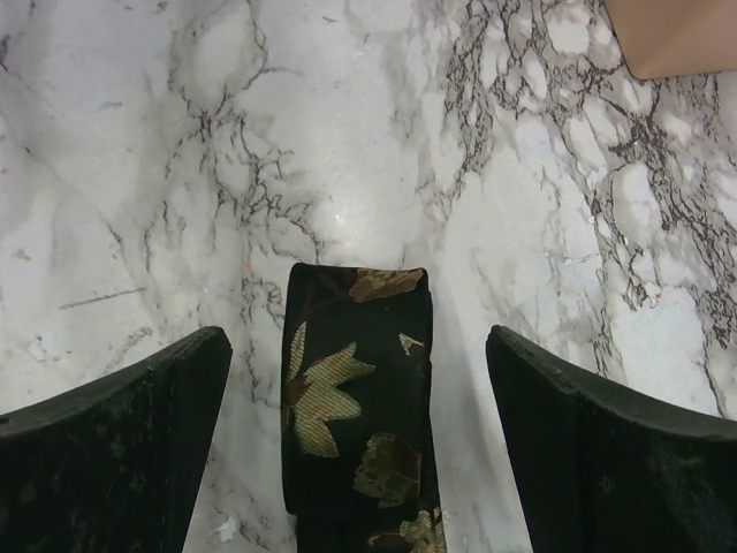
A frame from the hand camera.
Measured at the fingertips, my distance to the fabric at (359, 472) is 0.042 m.
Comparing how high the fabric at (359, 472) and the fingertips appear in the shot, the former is lower.
